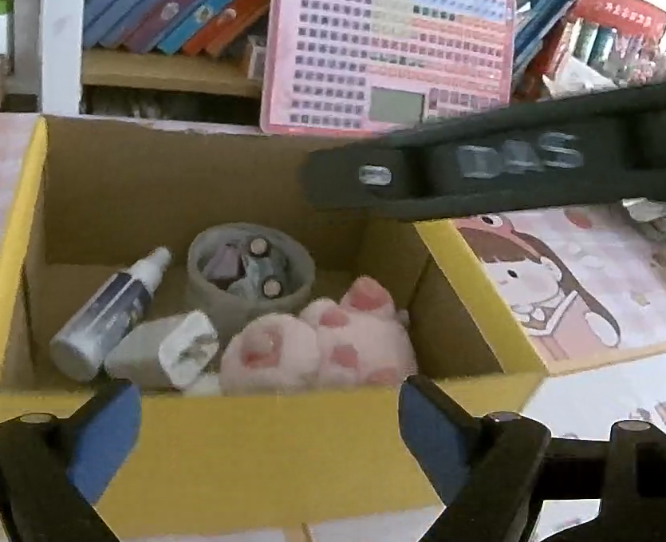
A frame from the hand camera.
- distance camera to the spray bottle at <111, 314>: 330 mm
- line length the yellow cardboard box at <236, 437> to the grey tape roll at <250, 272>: 164 mm
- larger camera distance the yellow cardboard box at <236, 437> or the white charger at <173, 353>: the white charger
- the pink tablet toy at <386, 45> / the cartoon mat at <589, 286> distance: 343 mm
